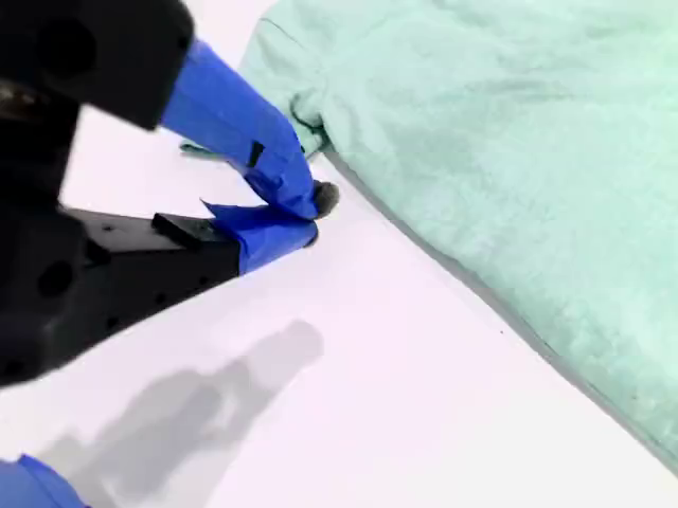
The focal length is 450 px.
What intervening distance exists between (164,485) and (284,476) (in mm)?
40

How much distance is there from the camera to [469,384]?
0.469 ft

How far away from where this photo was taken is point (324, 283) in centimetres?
18.0

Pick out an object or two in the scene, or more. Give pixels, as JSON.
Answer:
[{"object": "t-shirt", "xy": [509, 159]}]

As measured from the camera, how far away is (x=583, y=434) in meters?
0.13

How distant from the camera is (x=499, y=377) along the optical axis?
142 millimetres

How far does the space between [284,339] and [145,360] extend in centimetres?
5.6

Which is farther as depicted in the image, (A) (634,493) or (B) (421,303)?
(B) (421,303)

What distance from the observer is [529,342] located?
0.15 metres

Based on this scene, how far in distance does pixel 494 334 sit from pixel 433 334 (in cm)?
2.0

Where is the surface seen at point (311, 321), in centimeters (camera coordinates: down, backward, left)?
(3.2, -17.1, 1.9)

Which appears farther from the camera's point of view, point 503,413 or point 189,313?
point 189,313

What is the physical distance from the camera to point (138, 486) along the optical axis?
149mm

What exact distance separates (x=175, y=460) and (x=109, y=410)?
1.49 inches

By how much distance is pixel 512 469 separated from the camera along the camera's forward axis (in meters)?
0.13

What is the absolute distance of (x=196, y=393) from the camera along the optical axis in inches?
6.50

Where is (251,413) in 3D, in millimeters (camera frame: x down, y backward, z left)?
(62, -155, 37)
